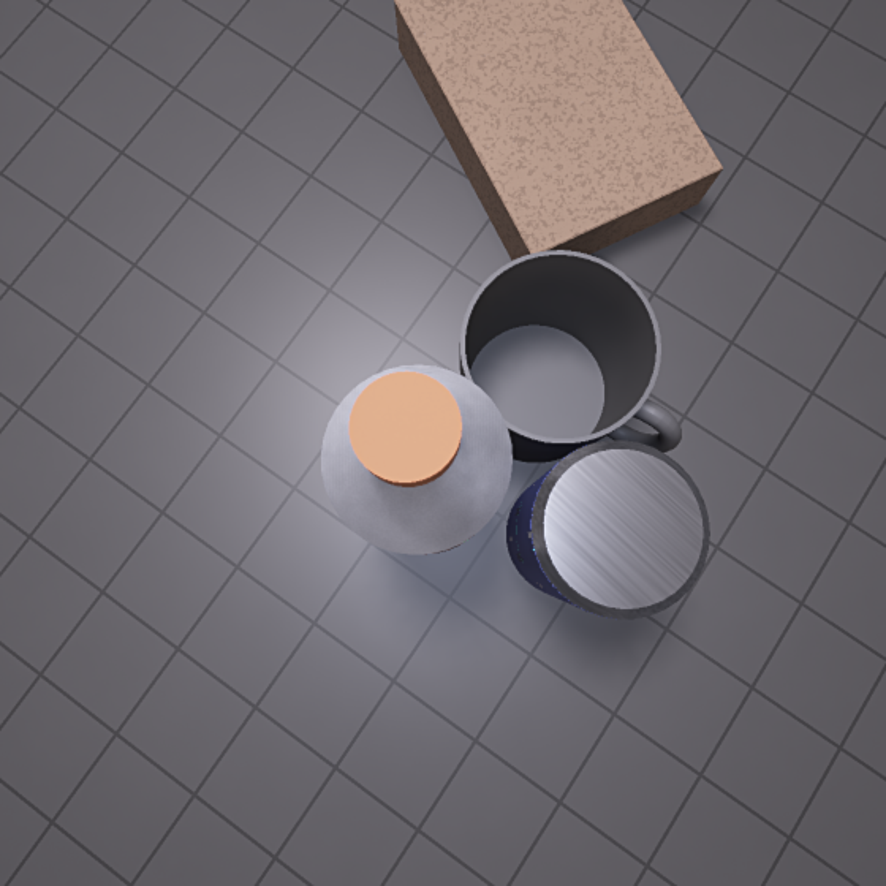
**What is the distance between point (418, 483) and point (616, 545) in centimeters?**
10

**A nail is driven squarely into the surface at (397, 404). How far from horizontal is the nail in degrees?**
90

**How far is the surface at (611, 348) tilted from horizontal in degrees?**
87

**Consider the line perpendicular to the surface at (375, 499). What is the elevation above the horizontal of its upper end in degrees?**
28

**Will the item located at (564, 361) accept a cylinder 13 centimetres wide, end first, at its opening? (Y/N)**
N

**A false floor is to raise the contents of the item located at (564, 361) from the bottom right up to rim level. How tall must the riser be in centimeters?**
8

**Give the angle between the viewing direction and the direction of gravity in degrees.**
9

